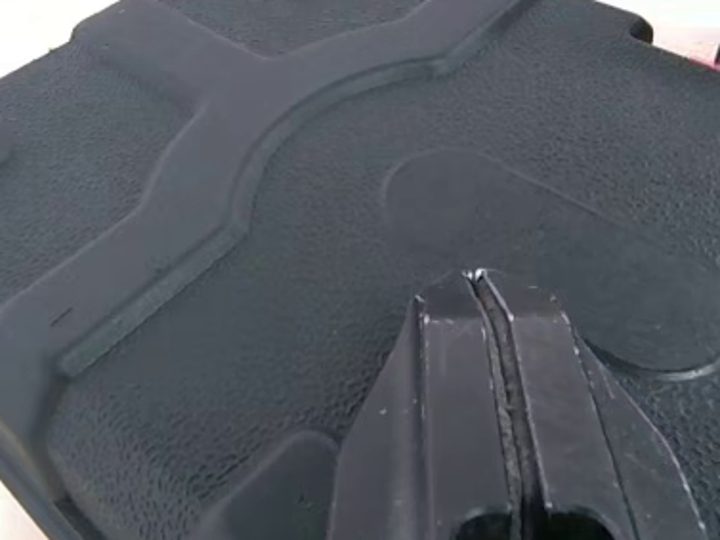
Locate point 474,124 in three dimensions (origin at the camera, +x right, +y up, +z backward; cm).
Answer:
(2.1, 2.7, -13.8)

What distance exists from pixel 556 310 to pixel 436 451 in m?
0.031

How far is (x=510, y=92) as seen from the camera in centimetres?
14.3

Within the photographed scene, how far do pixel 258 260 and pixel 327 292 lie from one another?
0.014m

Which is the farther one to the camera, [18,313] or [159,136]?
[159,136]

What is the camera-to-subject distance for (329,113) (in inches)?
5.64

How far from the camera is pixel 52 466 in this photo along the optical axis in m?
0.114

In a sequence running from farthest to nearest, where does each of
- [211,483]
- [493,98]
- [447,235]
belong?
[493,98], [447,235], [211,483]

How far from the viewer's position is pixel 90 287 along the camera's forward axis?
121 mm

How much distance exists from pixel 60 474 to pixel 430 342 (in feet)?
0.221

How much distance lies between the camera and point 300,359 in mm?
111

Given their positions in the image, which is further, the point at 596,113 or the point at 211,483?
the point at 596,113

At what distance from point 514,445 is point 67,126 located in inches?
4.68

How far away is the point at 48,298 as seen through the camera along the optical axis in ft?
0.394

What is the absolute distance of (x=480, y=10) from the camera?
0.516 feet

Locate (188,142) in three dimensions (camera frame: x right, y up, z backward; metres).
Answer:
(-0.031, 0.024, -0.141)

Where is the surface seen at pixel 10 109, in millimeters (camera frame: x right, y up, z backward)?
(-70, 32, -155)

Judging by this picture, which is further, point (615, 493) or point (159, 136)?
point (159, 136)

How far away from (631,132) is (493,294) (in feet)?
0.193

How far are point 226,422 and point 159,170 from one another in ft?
0.173

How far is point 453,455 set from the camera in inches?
2.46

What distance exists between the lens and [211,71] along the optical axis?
154 mm

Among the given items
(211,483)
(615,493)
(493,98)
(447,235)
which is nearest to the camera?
(615,493)
